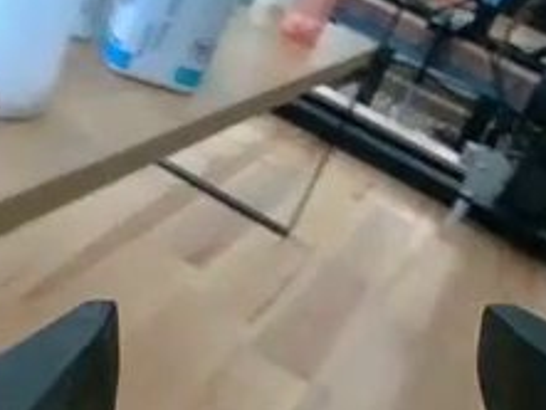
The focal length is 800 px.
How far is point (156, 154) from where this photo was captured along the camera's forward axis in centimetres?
25.9

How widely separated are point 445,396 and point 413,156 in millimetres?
382

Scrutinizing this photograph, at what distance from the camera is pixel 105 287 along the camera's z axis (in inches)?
16.87

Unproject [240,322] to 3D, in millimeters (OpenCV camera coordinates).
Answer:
(-19, 66, 453)

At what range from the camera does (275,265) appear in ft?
1.723

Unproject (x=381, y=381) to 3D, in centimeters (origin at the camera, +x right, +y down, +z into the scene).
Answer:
(6.1, 10.0, 45.7)

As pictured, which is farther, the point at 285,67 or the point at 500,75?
the point at 500,75

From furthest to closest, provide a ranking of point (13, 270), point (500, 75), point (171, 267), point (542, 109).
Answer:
point (500, 75) → point (542, 109) → point (171, 267) → point (13, 270)

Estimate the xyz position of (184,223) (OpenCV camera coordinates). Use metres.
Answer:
(-0.059, 0.012, 0.526)

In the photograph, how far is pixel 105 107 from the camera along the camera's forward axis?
0.828 feet

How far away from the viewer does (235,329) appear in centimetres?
44.3

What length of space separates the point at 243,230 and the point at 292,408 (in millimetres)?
173

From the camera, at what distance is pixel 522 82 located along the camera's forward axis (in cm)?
171.0

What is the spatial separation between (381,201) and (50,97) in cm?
50.5

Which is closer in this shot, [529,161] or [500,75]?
[529,161]

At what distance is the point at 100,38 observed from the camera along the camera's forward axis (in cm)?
30.1

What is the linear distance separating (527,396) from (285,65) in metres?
0.303

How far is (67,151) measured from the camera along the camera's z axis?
21.7cm

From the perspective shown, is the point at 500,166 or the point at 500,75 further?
the point at 500,75

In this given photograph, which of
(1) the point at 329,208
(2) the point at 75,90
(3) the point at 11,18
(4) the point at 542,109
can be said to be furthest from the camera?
(4) the point at 542,109

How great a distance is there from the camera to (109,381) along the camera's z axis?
9.8cm

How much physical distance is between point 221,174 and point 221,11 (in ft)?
1.123

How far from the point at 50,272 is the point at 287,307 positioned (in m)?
0.146
